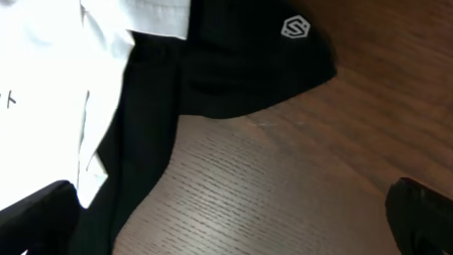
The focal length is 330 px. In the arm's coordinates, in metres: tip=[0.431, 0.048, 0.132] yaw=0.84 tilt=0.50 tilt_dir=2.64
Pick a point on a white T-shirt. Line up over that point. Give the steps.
White T-shirt: pixel (21, 43)
Spot straight below the gripper: (256, 134)
Error right in the picture ≈ -0.163 m
Error up in the picture ≈ 0.062 m
Picture right, in the arm's axes = (cos(yaw), sin(yaw)) = (cos(0.84), sin(0.84)) = (0.667, 0.745)
Picture up, in the arm's axes = (-sin(yaw), cos(yaw)) = (-0.745, 0.667)
Move = error right × picture right + error up × picture up = -0.163 × (0.667, 0.745) + 0.062 × (-0.745, 0.667) = (-0.155, -0.080) m
Target = tip + move = (0.431, 0.048) + (-0.155, -0.080) = (0.276, -0.032) m
Length of the move = √((-0.155)² + (-0.080)²) = 0.174 m
Already lined up (within 0.02 m)? 0.174 ≥ 0.02, so no
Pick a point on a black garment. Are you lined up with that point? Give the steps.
Black garment: pixel (223, 75)
Spot straight below the gripper: (256, 134)
Error right in the picture ≈ -0.023 m
Error up in the picture ≈ 0.042 m
Picture right, in the arm's axes = (cos(yaw), sin(yaw)) = (cos(0.84), sin(0.84)) = (0.667, 0.745)
Picture up, in the arm's axes = (-sin(yaw), cos(yaw)) = (-0.745, 0.667)
Move = error right × picture right + error up × picture up = -0.023 × (0.667, 0.745) + 0.042 × (-0.745, 0.667) = (-0.047, 0.011) m
Target = tip + move = (0.431, 0.048) + (-0.047, 0.011) = (0.384, 0.059) m
Length of the move = √((-0.047)² + 0.011²) = 0.048 m
Lined up (within 0.02 m)? 0.048 ≥ 0.02, so no
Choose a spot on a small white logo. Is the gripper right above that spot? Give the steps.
Small white logo: pixel (297, 26)
Spot straight below the gripper: (256, 134)
Error right in the picture ≈ 0.026 m
Error up in the picture ≈ 0.074 m
Picture right, in the arm's axes = (cos(yaw), sin(yaw)) = (cos(0.84), sin(0.84)) = (0.667, 0.745)
Picture up, in the arm's axes = (-sin(yaw), cos(yaw)) = (-0.745, 0.667)
Move = error right × picture right + error up × picture up = 0.026 × (0.667, 0.745) + 0.074 × (-0.745, 0.667) = (-0.038, 0.069) m
Target = tip + move = (0.431, 0.048) + (-0.038, 0.069) = (0.393, 0.117) m
Length of the move = √((-0.038)² + 0.069²) = 0.079 m
Lined up (within 0.02 m)? 0.079 ≥ 0.02, so no
